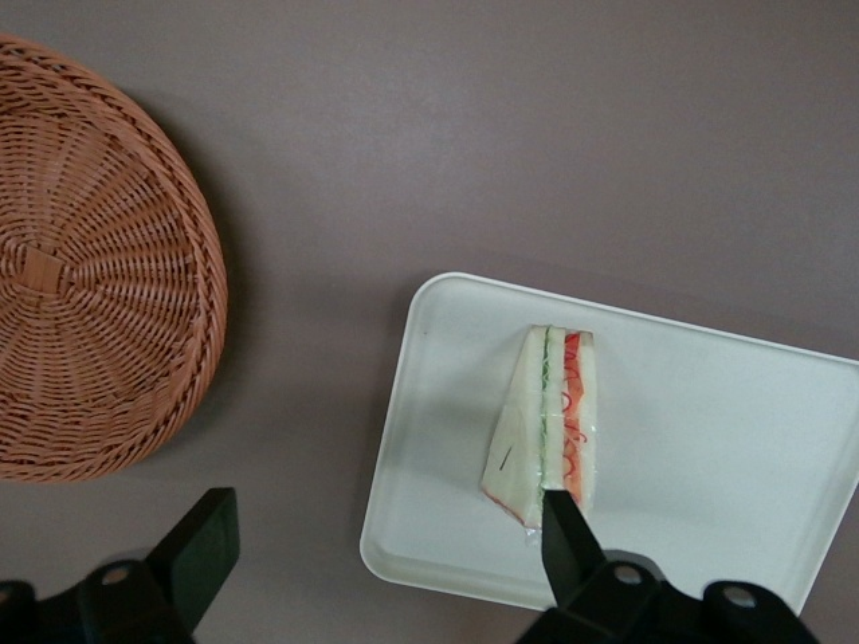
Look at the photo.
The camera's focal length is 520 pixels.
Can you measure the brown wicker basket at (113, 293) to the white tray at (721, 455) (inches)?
19.1 in

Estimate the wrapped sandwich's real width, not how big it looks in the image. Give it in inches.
2.9 in

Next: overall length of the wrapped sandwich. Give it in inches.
5.7 in

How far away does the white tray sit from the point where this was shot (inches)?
16.5 in

